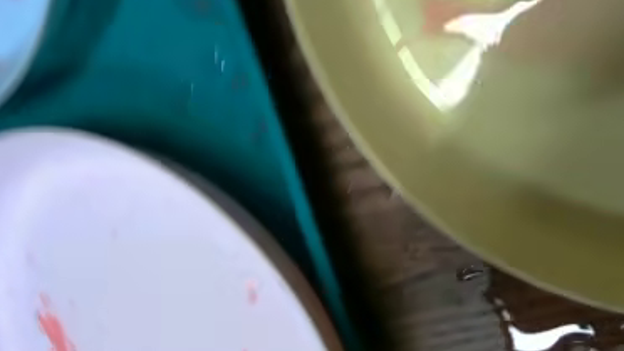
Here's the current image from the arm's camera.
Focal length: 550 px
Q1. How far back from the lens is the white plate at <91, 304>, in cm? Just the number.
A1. 21.5

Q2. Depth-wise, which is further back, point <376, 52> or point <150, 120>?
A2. point <150, 120>

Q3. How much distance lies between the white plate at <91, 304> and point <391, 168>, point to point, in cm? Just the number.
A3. 14.0

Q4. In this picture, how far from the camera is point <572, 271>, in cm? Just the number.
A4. 12.9

